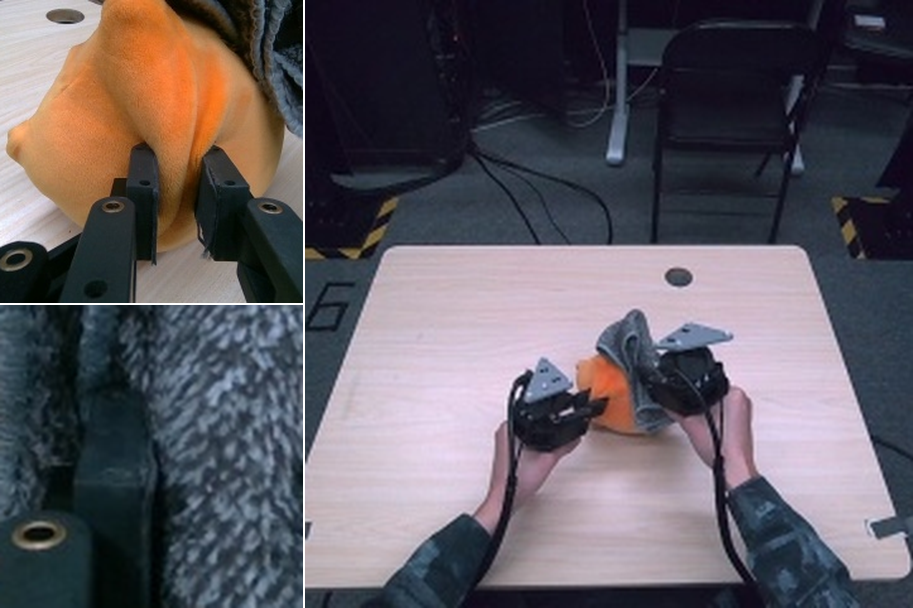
camera-to-spot at pixel (283,365) distance ... 0.079 metres
the spot at pixel (93,558)/the spot at pixel (19,386) farther from lens ... the spot at pixel (19,386)
camera-to-spot at pixel (212,330) distance ... 0.079 metres
line length the spot at pixel (19,386) to the spot at pixel (212,330) ... 0.028 metres
